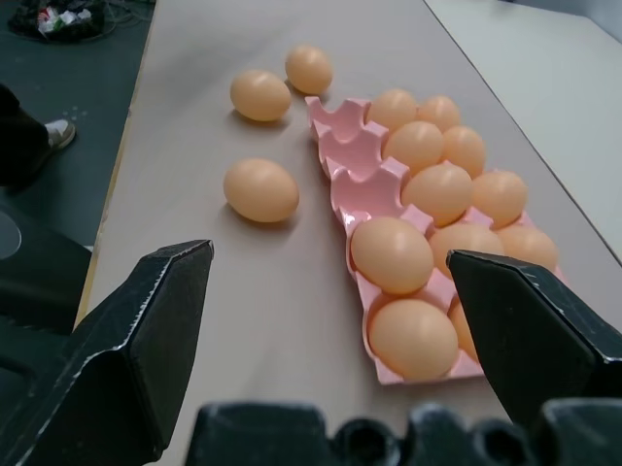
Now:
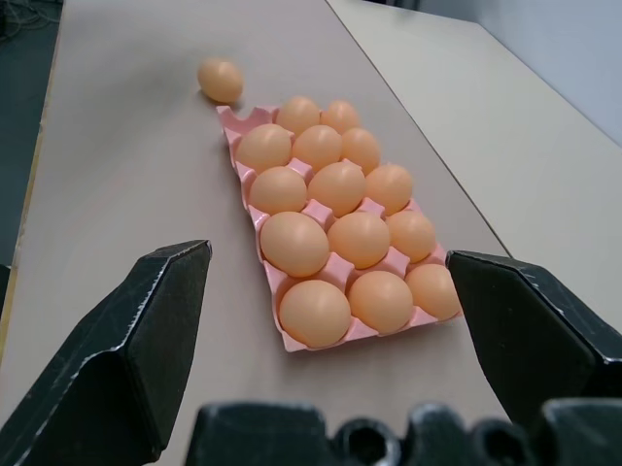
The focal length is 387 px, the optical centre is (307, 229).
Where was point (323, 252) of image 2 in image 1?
[425, 267]
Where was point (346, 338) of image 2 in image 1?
[450, 374]
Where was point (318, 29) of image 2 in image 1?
[409, 21]
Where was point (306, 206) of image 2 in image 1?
[404, 212]
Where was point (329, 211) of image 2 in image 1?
[430, 219]
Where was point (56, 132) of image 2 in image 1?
[143, 118]
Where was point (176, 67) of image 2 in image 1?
[262, 57]
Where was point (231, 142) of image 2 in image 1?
[320, 135]
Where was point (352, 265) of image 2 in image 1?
[454, 285]
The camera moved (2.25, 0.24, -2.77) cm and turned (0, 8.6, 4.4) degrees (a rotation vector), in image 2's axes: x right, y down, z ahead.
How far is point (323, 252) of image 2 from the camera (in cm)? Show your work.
In image 1: (425, 267)
Lens distortion: small
Corrected for the turn = (425, 267) rotated by (0, -8.6, -4.4) degrees = (366, 259)
Parallax in x = 366 - 323 = 43 px
Pixels from centre = 366 - 307 = 59 px
Depth = (focal length × move right - pixels from centre × move ahead) / parallax = (387 × 2.25 - 59 × (-2.77)) / 43 = (870.75 - (-163.43)) / 43 = 1034.18 / 43 = 24.1 cm
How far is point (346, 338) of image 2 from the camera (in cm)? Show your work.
In image 1: (450, 374)
Lens distortion: small
Corrected for the turn = (450, 374) rotated by (0, -8.6, -4.4) degrees = (397, 359)
Parallax in x = 397 - 346 = 51 px
Pixels from centre = 397 - 307 = 90 px
Depth = (focal length × move right - pixels from centre × move ahead) / parallax = (387 × 2.25 - 90 × (-2.77)) / 51 = (870.75 - (-249.3)) / 51 = 1120.05 / 51 = 22.0 cm
